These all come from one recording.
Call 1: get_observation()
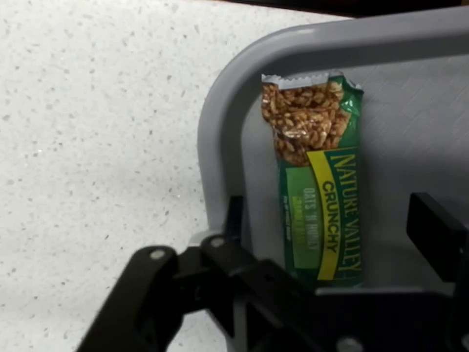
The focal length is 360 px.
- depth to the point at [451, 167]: 18.1 cm.
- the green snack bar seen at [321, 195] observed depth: 16.6 cm.
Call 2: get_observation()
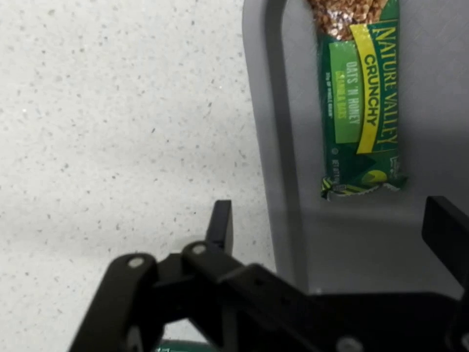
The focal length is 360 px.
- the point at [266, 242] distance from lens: 24.7 cm.
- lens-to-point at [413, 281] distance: 24.1 cm.
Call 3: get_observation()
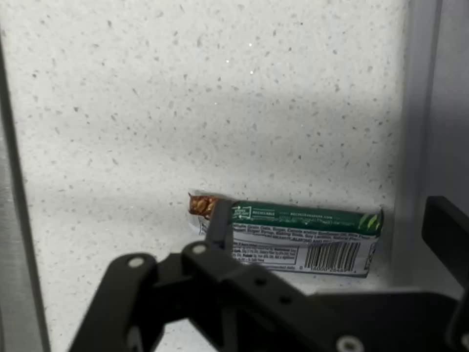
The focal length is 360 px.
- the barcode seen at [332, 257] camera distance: 22.4 cm.
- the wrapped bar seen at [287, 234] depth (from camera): 21.9 cm.
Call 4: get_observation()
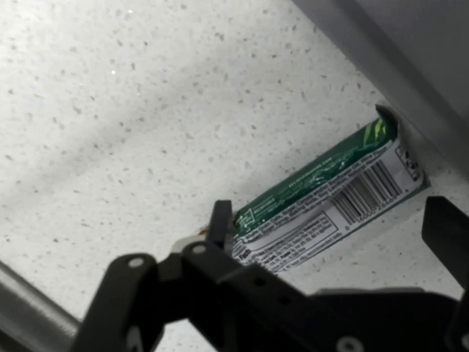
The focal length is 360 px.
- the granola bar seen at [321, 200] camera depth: 17.8 cm.
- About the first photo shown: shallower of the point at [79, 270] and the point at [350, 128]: The point at [350, 128].
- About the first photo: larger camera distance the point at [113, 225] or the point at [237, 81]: The point at [113, 225].
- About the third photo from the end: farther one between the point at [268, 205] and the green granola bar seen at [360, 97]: The point at [268, 205].
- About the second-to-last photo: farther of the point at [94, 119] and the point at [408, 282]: The point at [408, 282].
